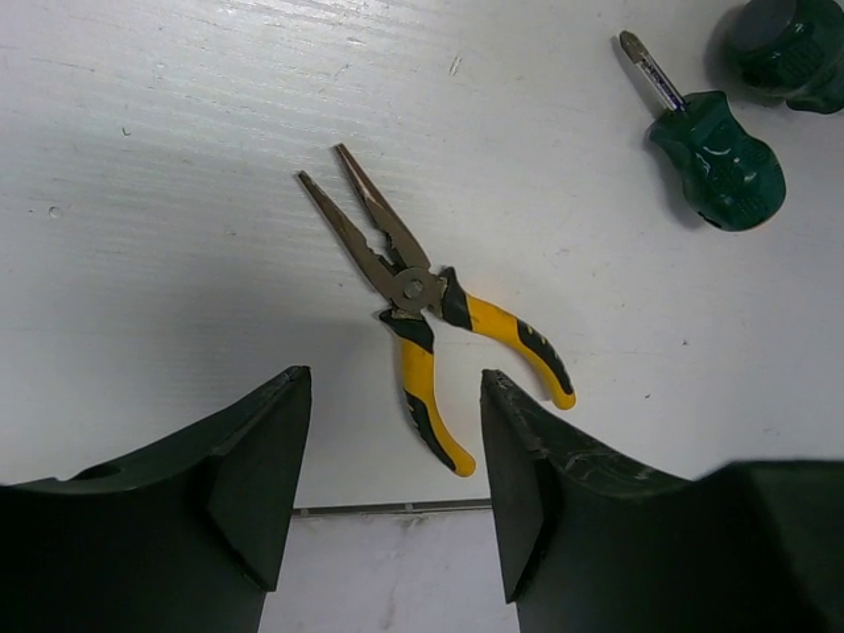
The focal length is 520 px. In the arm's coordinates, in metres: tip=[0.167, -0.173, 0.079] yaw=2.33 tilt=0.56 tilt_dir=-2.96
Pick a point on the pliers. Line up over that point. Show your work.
Pliers: pixel (405, 280)
Where the gripper would land: (345, 297)
Gap right in the picture ~ 0.022 m
Gap up in the picture ~ 0.008 m
Picture right, in the arm's axes = (cos(yaw), sin(yaw)) = (cos(2.33), sin(2.33)) = (-0.688, 0.725)
Picture up, in the arm's axes = (-sin(yaw), cos(yaw)) = (-0.725, -0.688)
Move = gap right * picture right + gap up * picture up = 0.022 * (-0.688, 0.725) + 0.008 * (-0.725, -0.688) = (-0.021, 0.010) m
New position = tip + move = (0.167, -0.173) + (-0.021, 0.010) = (0.146, -0.163) m
Length of the move = sqrt((-0.021)**2 + 0.010**2) = 0.023 m
Lined up already (within 0.02 m)? 0.023 >= 0.02, so no
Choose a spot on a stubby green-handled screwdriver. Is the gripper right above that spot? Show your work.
Stubby green-handled screwdriver: pixel (731, 172)
Where the gripper would land: (345, 297)
Gap right in the picture ~ 0.150 m
Gap up in the picture ~ 0.046 m
Picture right, in the arm's axes = (cos(yaw), sin(yaw)) = (cos(2.33), sin(2.33)) = (-0.688, 0.725)
Picture up, in the arm's axes = (-sin(yaw), cos(yaw)) = (-0.725, -0.688)
Move = gap right * picture right + gap up * picture up = 0.150 * (-0.688, 0.725) + 0.046 * (-0.725, -0.688) = (-0.137, 0.077) m
New position = tip + move = (0.167, -0.173) + (-0.137, 0.077) = (0.030, -0.096) m
Length of the move = sqrt((-0.137)**2 + 0.077**2) = 0.157 m
Lined up (within 0.02 m)? 0.157 >= 0.02, so no
